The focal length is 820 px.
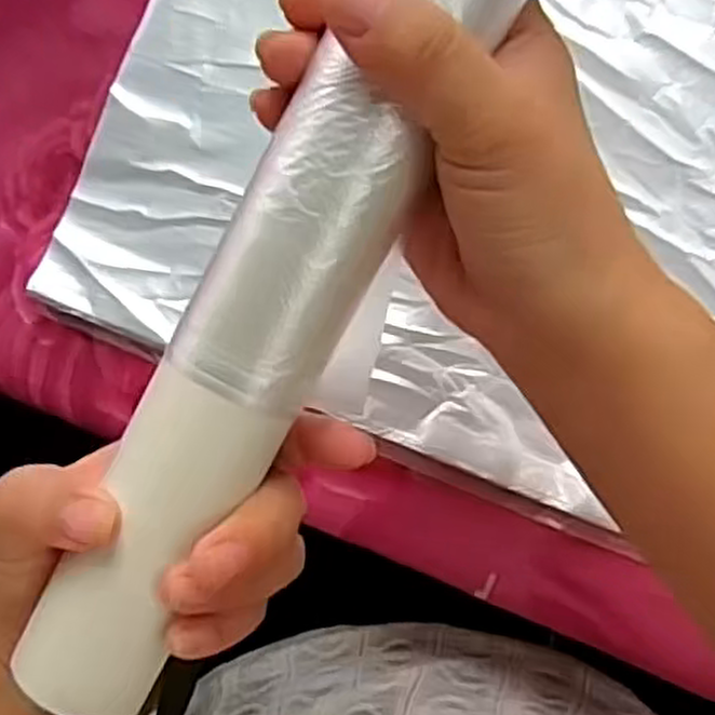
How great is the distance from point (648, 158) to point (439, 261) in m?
0.16

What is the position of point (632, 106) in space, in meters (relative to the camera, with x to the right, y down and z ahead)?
(0.115, -0.103, 0.342)

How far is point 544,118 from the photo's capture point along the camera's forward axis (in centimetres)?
19.8

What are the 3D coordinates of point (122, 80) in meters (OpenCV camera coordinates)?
(-0.104, -0.122, 0.372)

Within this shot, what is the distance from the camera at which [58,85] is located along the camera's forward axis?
15.15 inches

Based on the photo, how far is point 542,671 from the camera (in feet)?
1.27

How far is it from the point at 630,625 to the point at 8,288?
31.4 cm

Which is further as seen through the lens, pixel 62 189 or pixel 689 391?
pixel 62 189

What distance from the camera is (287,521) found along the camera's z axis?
0.23 meters

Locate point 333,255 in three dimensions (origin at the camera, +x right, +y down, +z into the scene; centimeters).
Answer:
(-0.6, -2.5, 21.0)

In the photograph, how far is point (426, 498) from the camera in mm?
353

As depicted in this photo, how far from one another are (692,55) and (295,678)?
0.34 meters

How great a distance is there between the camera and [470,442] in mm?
344

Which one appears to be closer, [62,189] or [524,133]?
[524,133]

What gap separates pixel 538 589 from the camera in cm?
34.6

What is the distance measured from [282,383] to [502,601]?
18.6 centimetres

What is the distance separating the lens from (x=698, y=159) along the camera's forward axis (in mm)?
339

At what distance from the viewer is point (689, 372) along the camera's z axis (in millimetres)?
211

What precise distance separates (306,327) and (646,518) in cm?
11.3

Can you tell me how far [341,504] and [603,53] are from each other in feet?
0.73
